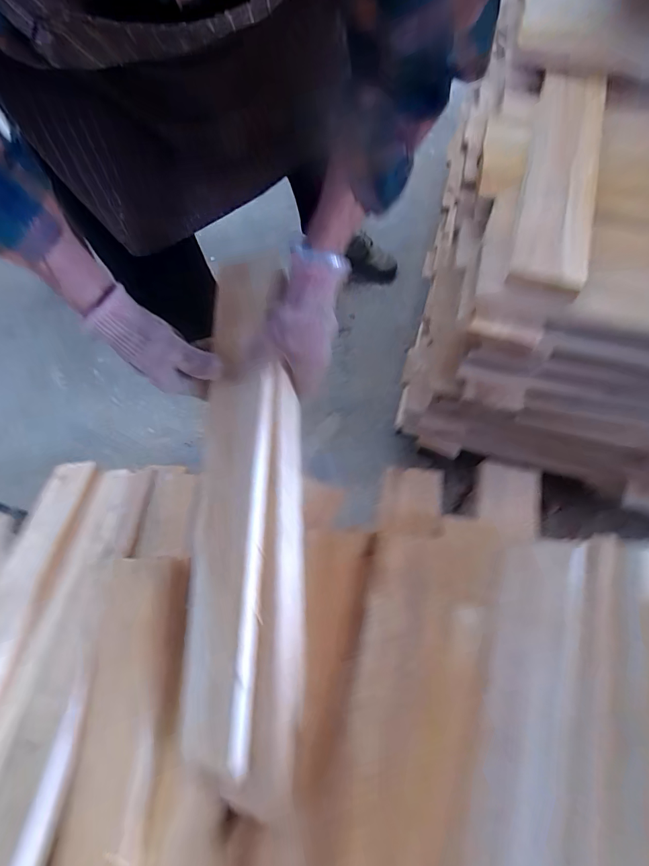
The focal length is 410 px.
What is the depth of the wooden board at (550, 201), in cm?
45.3
